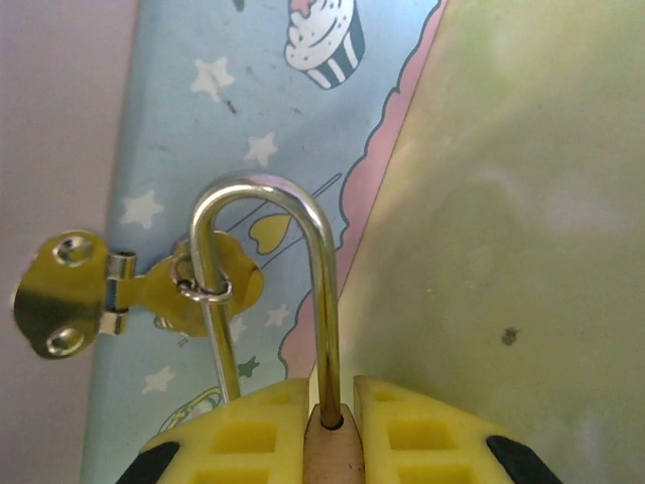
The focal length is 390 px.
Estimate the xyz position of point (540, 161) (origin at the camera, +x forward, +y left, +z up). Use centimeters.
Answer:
(6.9, -3.8, 1.4)

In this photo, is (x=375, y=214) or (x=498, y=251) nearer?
(x=498, y=251)

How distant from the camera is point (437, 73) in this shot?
0.081 metres

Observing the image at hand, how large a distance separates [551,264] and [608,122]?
24mm

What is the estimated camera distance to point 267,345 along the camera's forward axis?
107 millimetres

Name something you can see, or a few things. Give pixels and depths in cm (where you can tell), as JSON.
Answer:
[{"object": "padlock", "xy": [333, 459], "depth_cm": 7.2}, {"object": "pale blue cartoon tin", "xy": [202, 121]}]

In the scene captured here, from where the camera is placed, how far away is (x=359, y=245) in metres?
0.099

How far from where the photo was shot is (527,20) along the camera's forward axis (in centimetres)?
7.1

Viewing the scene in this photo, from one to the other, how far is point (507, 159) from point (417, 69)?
2.9cm

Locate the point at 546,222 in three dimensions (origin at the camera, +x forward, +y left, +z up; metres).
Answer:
(0.066, -0.038, 0.003)

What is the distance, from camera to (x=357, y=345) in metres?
0.101

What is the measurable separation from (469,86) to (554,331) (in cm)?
4.8

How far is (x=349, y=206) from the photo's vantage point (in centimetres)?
9.5

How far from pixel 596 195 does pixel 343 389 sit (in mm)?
74

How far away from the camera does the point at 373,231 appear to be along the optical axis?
95 millimetres

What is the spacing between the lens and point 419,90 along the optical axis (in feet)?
0.276

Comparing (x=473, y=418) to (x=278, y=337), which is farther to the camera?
(x=278, y=337)
